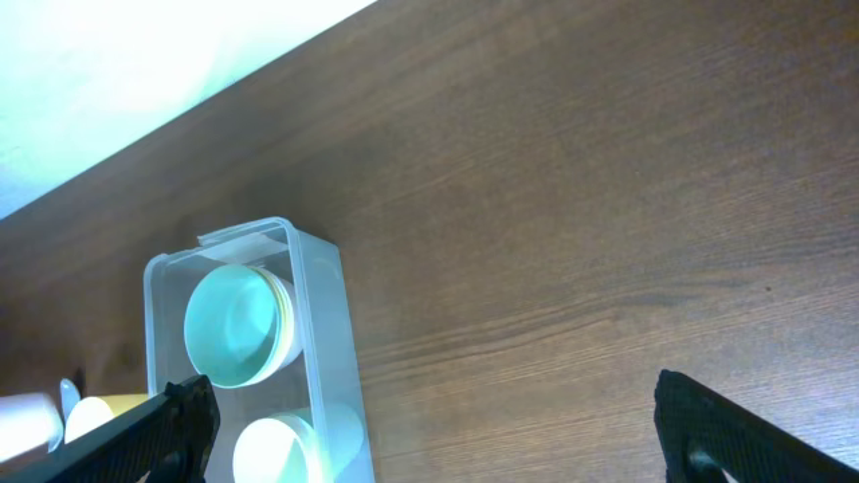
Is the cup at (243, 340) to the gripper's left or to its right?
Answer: Left
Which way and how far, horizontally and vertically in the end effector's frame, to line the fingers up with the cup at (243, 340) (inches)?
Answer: Left by 7.9 in / down by 8.9 in
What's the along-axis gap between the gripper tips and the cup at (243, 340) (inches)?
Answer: Approx. 12.3 in
